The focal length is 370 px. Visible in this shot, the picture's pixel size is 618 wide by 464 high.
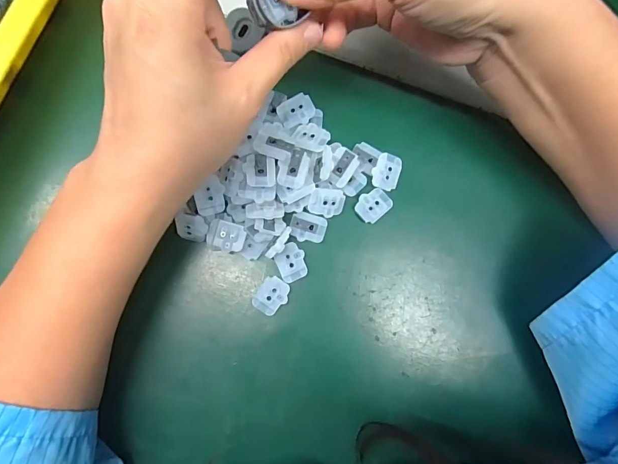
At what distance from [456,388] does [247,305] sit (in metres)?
0.13

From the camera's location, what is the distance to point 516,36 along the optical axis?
15.7cm

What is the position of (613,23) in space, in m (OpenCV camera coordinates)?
(0.129, -0.089, 0.157)

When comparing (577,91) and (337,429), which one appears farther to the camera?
(337,429)

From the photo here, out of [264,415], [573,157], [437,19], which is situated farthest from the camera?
[264,415]

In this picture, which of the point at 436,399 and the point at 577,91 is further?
the point at 436,399

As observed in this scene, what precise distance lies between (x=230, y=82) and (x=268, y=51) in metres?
0.03

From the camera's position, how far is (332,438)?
0.21 metres

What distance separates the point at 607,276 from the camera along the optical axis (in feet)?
0.57

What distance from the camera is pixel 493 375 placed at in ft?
0.73

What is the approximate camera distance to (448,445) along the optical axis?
0.21 m

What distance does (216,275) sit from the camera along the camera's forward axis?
21.8 centimetres

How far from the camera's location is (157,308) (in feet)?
0.70

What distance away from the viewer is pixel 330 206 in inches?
8.59

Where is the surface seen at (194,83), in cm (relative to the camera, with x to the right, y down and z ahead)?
(-4.5, -5.8, 14.3)

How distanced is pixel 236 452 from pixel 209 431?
0.02 meters

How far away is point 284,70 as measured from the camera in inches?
6.80

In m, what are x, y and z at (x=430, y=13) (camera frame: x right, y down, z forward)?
(0.050, -0.090, 0.151)

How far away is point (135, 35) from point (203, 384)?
6.86 inches

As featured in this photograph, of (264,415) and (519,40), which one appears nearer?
(519,40)

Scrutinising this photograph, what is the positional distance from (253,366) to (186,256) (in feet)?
0.25

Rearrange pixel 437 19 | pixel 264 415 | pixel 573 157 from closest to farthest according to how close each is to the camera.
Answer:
pixel 437 19
pixel 573 157
pixel 264 415

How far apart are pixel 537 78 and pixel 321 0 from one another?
103 millimetres
